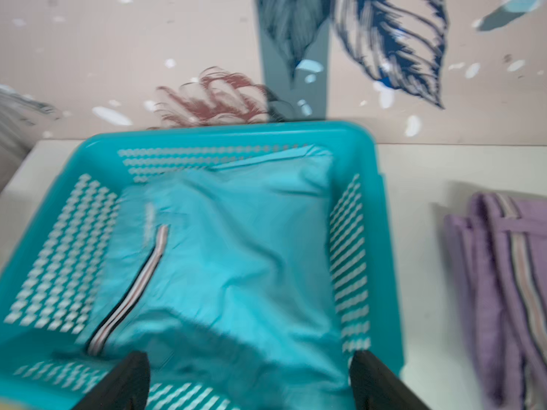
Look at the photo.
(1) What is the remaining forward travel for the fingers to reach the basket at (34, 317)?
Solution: About 4.5 in along the axis.
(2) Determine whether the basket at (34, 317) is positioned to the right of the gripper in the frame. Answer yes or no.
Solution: no
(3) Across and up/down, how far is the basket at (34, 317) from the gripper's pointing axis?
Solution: You'd move 8.2 in left and 4.0 in down.
